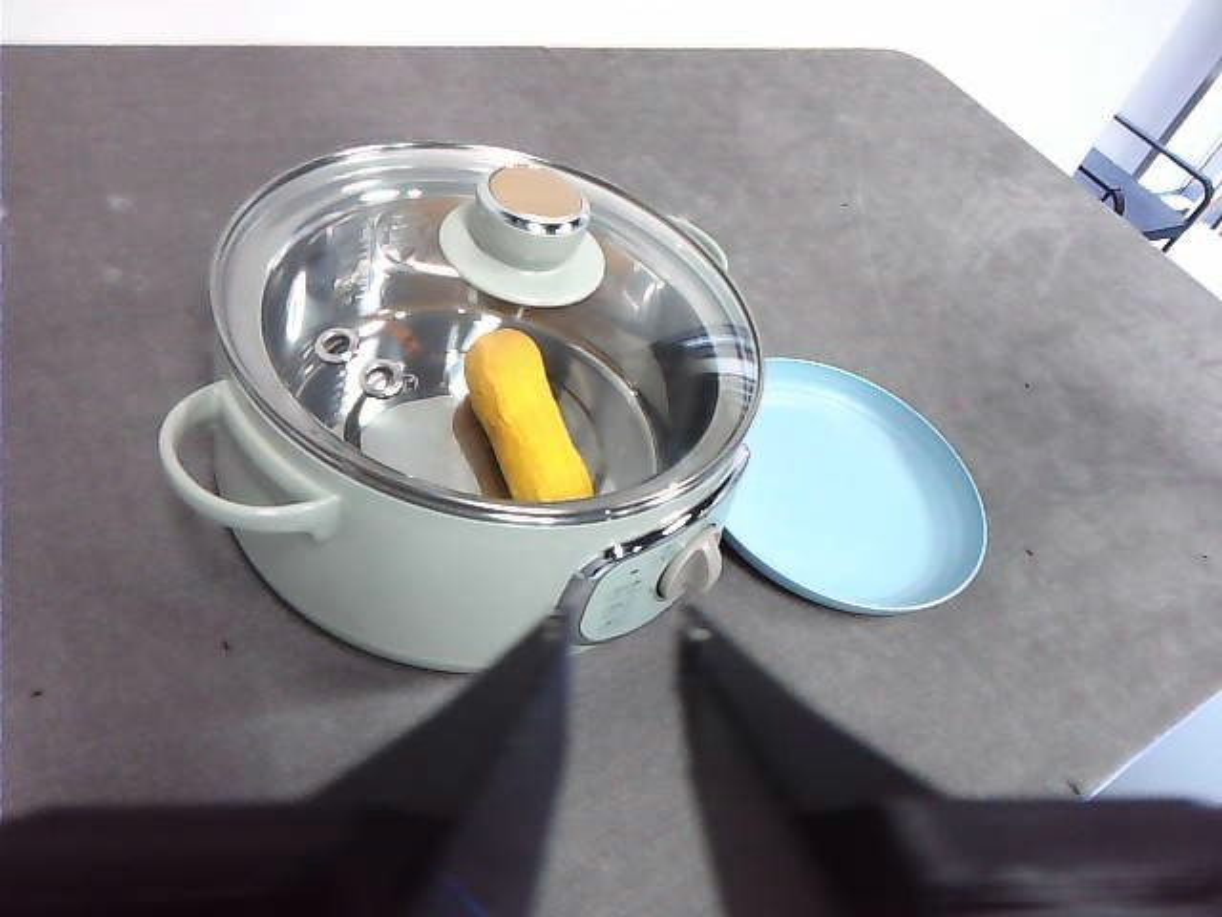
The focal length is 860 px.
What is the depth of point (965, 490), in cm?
57.1
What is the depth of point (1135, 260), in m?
0.905
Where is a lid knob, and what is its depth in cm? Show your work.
Position in the image: (520, 243)
Edges: (477, 189), (585, 297)
Span in the image = √((585 − 477)² + (297 − 189)²) = 153 px
Real span ≈ 6.0 cm
Distance from the camera = focal length × real span ÷ span in the image = 860 × 6.0 ÷ 153 = 33.7 cm
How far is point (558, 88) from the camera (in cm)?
82.9
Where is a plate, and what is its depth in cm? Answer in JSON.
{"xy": [860, 507], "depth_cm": 55.1}
